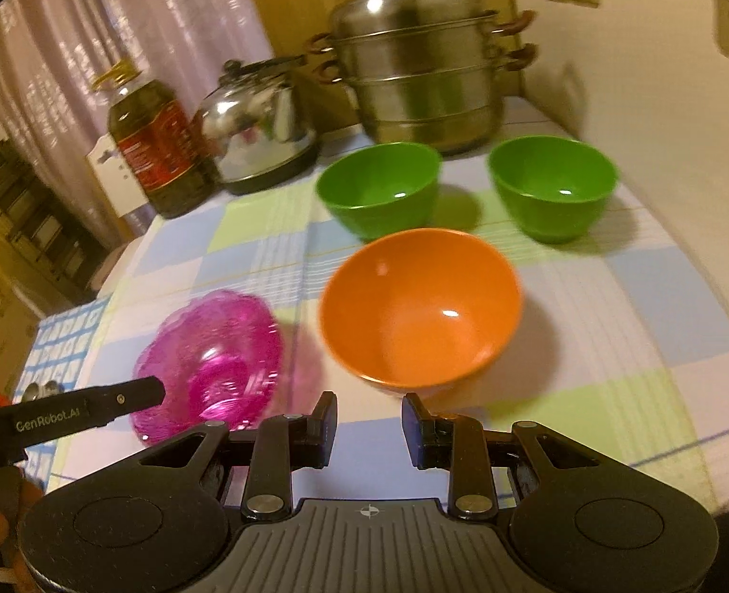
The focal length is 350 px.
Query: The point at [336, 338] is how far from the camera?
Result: Maybe 0.266 metres.
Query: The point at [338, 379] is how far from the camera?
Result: Maybe 0.322 metres.
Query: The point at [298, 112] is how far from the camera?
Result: Maybe 0.577 metres.
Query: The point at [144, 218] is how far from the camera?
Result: Maybe 1.759 metres.
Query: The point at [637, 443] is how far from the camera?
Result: Maybe 0.200 metres.
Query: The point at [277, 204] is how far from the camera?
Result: Maybe 0.575 metres.
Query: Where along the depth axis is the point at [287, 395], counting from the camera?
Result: 0.323 metres.
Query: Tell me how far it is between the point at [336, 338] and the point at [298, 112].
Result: About 0.488 metres apart.
